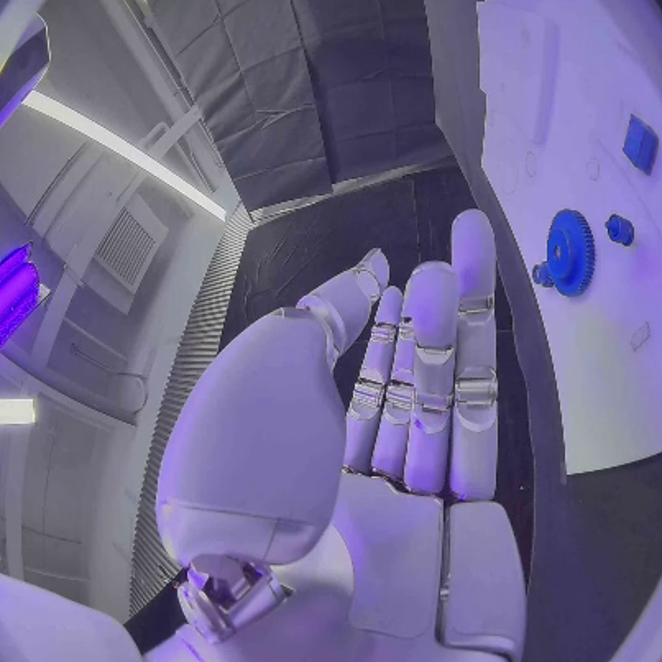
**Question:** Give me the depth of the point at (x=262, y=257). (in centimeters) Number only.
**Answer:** 123.9

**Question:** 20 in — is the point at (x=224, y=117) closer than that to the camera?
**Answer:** no

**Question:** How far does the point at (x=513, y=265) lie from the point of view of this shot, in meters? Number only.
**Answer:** 0.241

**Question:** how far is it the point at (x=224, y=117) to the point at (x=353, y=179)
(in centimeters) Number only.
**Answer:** 78.2

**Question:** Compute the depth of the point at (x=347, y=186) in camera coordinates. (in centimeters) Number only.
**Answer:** 122.2

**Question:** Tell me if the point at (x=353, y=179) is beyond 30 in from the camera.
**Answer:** yes

